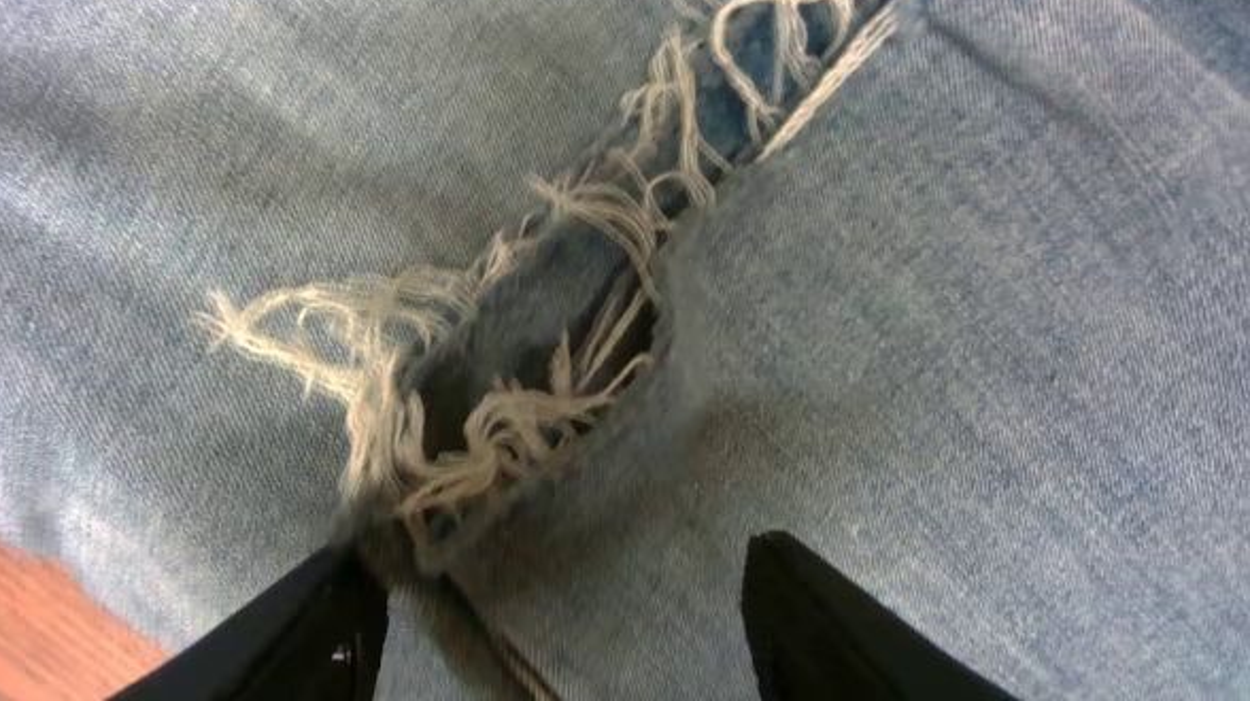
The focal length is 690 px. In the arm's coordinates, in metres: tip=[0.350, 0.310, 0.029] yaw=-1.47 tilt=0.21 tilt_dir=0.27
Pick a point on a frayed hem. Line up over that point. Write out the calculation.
Frayed hem: pixel (530, 370)
Going straight down, the gripper lands at: (568, 482)
Error right in the image: about -0.007 m
Error up in the image: about 0.020 m
Image right, in the arm's axes = (cos(yaw), sin(yaw)) = (cos(-1.47), sin(-1.47)) = (0.101, -0.995)
Image up, in the arm's axes = (-sin(yaw), cos(yaw)) = (0.995, 0.101)
Move = error right * image right + error up * image up = -0.007 * (0.101, -0.995) + 0.020 * (0.995, 0.101) = (0.019, 0.009) m
Target = tip + move = (0.350, 0.310) + (0.019, 0.009) = (0.369, 0.319) m
Length of the move = sqrt(0.019^2 + 0.009^2) = 0.021 m
Lined up already (within 0.02 m)? 0.021 >= 0.02, so no
